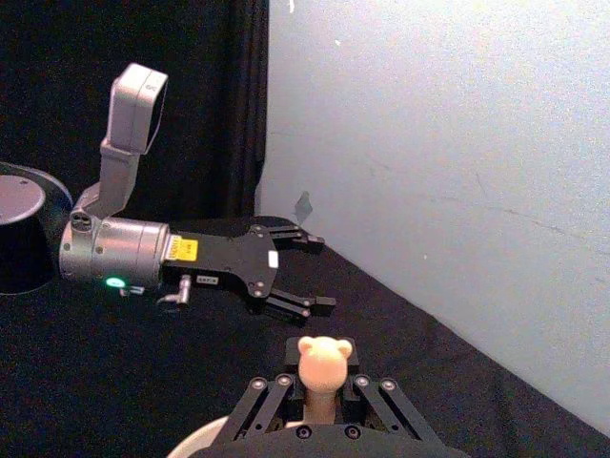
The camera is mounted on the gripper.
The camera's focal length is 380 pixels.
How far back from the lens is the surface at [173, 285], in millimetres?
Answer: It's about 343 millimetres away.
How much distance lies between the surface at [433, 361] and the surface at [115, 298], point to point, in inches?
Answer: 15.9 inches
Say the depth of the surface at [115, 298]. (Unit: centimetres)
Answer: 48.3 centimetres.
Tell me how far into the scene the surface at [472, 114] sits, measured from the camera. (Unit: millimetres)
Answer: 465 millimetres, roughly.
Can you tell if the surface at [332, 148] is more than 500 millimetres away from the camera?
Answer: Yes
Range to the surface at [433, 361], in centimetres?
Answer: That's 44.1 centimetres.
